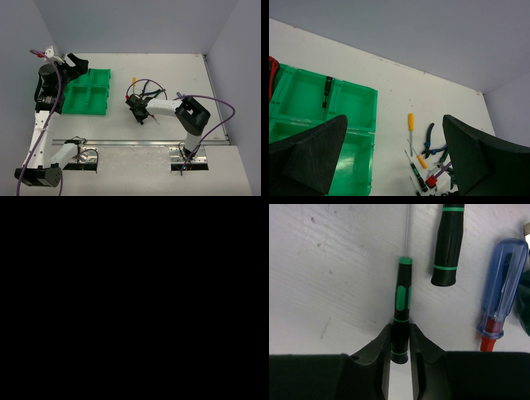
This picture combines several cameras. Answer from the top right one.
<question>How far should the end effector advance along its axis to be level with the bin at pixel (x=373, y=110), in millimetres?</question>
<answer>191 mm.</answer>
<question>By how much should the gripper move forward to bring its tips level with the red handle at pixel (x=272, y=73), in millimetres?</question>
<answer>216 mm.</answer>
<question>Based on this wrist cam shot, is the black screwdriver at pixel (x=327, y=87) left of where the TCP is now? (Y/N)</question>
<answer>Y.</answer>
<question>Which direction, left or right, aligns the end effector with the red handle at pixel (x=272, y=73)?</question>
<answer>Left.</answer>
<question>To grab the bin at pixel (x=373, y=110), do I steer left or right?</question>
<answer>Left.</answer>
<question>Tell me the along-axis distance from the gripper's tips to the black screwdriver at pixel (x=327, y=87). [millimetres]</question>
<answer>236 mm.</answer>
